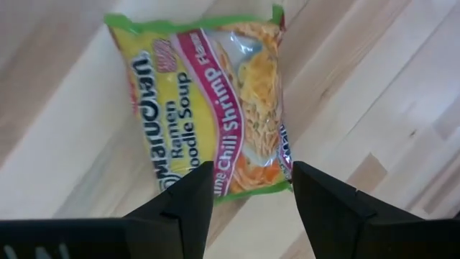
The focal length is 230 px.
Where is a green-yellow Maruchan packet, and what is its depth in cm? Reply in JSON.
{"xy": [202, 64], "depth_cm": 13.8}
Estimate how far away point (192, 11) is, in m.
0.16
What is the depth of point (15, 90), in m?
0.14
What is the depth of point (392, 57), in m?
0.23
